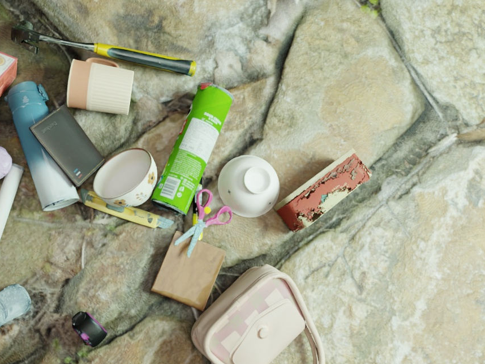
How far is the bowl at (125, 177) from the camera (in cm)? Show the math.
Opposite edges: (94, 178), (157, 178)
Physical span parallel to the image plane ≈ 10.9 cm
Span in the image = 157 - 94 = 63 px
Focal length ≈ 520 px
Depth = focal length · physical span / span in the image = 520 · 10.9 / 63 = 90.0 cm
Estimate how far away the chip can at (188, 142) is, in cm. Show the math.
Opposite edges: (220, 86), (168, 208)
Physical span parallel to the image plane ≈ 23.6 cm
Span in the image = √((220 - 168)² + (208 - 86)²) = 133 px
Depth = focal length · physical span / span in the image = 520 · 23.6 / 133 = 92.3 cm
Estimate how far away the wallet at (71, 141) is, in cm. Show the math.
Opposite edges: (46, 115), (91, 175)
Physical span parallel to the image plane ≈ 12.6 cm
Span in the image = √((91 - 46)² + (175 - 115)²) = 75 px
Depth = focal length · physical span / span in the image = 520 · 12.6 / 75 = 87.4 cm
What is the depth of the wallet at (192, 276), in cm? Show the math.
Opposite edges: (202, 241), (177, 301)
Physical span parallel to the image plane ≈ 11.4 cm
Span in the image = √((202 - 177)² + (301 - 241)²) = 65 px
Depth = focal length · physical span / span in the image = 520 · 11.4 / 65 = 91.2 cm
